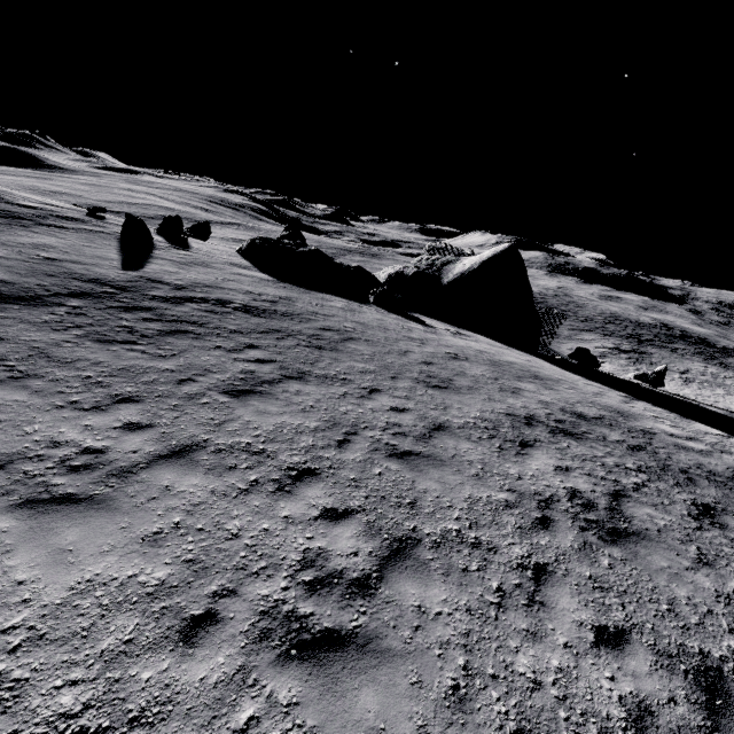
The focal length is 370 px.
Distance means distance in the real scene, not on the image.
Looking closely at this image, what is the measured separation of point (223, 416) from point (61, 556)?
3578 millimetres

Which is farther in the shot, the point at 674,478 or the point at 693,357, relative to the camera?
the point at 693,357

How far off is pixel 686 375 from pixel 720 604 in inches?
1982

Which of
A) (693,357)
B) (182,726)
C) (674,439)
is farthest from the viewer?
(693,357)

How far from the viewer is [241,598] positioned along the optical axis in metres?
4.41

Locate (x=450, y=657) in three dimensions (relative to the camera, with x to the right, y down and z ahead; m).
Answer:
(0.97, 3.40, 4.29)

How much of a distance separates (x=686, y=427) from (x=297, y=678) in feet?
54.9

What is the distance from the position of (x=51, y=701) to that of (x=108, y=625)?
0.67 meters

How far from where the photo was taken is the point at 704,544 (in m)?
7.16

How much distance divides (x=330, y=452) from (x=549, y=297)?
2972 inches

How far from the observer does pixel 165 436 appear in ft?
22.3

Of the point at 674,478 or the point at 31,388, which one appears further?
the point at 674,478

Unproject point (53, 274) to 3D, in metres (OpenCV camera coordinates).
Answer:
(-11.28, -3.32, 13.20)

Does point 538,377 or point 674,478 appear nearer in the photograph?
point 674,478

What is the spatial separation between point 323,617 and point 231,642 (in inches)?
41.4

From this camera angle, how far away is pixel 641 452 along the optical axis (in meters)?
10.5

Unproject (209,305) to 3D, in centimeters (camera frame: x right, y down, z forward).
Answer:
(-596, -232, 1386)

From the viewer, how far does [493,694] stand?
4031mm

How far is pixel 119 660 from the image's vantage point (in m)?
3.62

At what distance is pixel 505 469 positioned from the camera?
8094mm

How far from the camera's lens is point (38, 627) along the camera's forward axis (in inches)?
146

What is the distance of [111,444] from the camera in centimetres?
632

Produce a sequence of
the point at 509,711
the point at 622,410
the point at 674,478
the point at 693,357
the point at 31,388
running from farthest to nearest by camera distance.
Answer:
the point at 693,357, the point at 622,410, the point at 674,478, the point at 31,388, the point at 509,711
